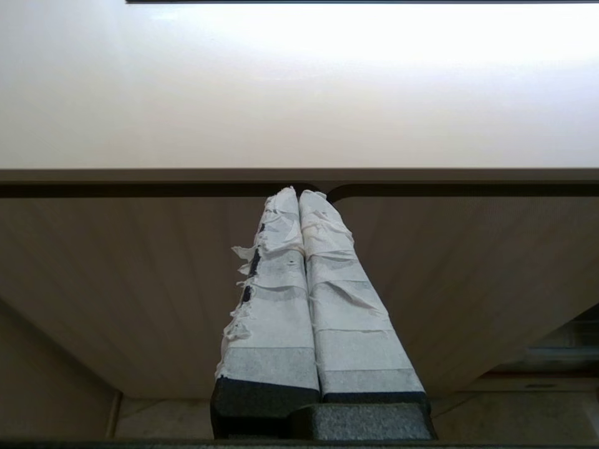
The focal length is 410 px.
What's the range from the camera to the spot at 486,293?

55.1 cm

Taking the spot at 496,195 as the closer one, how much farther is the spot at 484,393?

78.6 cm

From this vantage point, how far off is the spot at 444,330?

66.7 cm

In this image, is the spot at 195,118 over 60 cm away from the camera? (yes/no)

no

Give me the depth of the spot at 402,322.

62.5 cm

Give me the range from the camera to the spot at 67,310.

54.3 cm

